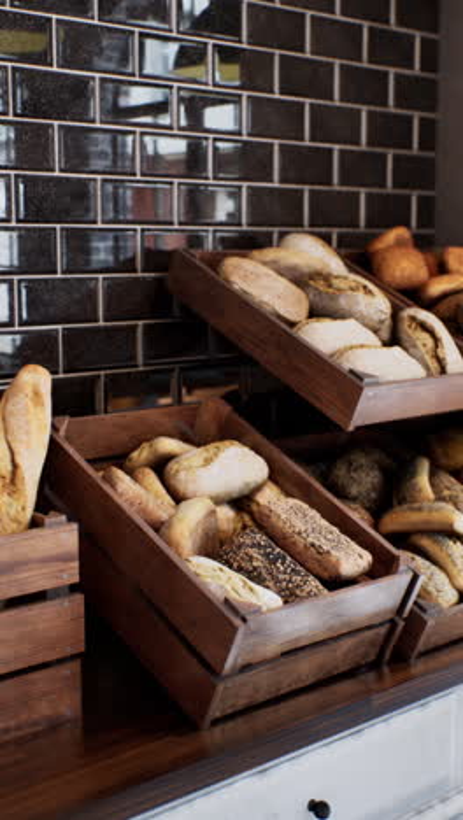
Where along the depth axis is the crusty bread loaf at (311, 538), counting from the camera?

2.13 meters

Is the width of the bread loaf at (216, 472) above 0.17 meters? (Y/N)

N

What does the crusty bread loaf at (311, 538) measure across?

0.07 meters

